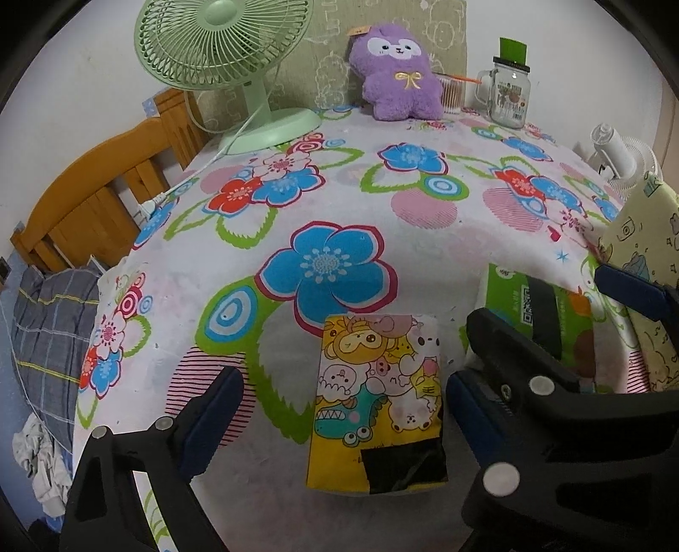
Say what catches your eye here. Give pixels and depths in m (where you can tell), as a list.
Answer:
- wooden headboard [97, 187]
- floral cloth [424, 263]: 0.157 m
- yellow pack [377, 404]: 0.090 m

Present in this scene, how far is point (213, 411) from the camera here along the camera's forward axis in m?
0.08

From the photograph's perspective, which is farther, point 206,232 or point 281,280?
point 206,232

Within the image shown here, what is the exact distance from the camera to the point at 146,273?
0.598 ft

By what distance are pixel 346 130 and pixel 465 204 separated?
22.5 cm

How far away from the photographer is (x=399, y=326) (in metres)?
0.11

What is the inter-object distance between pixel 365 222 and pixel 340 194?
4.6 cm

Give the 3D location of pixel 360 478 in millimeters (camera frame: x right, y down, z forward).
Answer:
(6, 63, 74)

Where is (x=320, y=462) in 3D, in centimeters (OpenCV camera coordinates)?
(-0.8, 5.9, 7.9)

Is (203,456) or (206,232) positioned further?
(206,232)

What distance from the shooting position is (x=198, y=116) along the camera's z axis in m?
0.37

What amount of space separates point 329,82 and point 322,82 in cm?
1.4

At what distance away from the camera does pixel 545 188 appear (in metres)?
0.21

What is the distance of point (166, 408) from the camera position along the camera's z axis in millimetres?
115

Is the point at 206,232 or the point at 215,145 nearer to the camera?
the point at 206,232

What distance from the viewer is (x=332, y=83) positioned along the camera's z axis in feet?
1.25

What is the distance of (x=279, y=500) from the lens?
8.8 cm

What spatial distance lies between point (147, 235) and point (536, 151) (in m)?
0.53
